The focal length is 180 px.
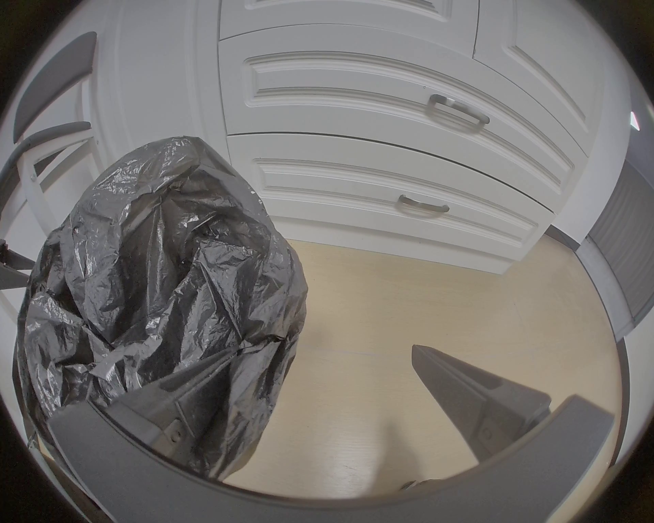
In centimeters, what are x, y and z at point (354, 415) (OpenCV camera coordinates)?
(4.3, 23.8, 21.8)

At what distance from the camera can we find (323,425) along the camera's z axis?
20.8 centimetres

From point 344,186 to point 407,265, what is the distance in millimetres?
255

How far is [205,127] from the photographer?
250 millimetres

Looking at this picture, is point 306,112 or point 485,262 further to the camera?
point 485,262

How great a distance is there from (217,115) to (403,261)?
0.524 metres

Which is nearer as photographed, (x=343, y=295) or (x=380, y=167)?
(x=380, y=167)

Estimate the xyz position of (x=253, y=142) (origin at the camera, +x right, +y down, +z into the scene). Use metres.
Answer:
(-0.133, -0.220, 0.272)

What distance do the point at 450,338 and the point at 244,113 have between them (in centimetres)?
58.3

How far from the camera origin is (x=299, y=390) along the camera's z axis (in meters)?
0.241

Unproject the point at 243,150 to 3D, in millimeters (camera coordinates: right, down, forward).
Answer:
(-160, -214, 285)

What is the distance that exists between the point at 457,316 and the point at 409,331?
0.449 ft

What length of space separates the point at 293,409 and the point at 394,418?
0.531 ft

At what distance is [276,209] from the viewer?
0.379m

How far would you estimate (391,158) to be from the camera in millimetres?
266

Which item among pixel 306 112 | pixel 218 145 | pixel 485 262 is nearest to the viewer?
pixel 306 112

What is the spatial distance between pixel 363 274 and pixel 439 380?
1.126ft

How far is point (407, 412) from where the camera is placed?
21.9 centimetres

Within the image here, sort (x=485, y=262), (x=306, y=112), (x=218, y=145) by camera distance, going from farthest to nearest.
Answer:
1. (x=485, y=262)
2. (x=218, y=145)
3. (x=306, y=112)

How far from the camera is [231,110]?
22.8cm

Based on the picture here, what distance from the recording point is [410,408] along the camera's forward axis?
0.732 feet

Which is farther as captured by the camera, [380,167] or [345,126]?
[380,167]

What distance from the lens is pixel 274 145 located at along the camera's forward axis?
0.903ft
